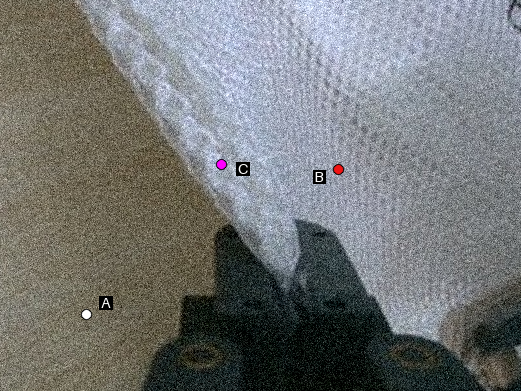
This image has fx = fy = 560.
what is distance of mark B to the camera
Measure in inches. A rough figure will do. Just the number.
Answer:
7
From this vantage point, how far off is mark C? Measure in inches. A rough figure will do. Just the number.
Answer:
4
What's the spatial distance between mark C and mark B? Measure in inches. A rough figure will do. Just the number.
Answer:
3
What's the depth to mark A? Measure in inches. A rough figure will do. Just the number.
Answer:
5
